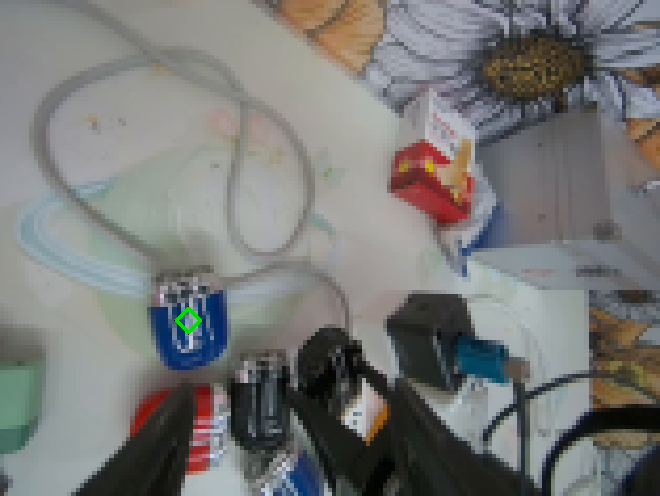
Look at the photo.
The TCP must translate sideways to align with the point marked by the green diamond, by 79mm left.
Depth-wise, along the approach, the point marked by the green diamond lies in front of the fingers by 95mm.
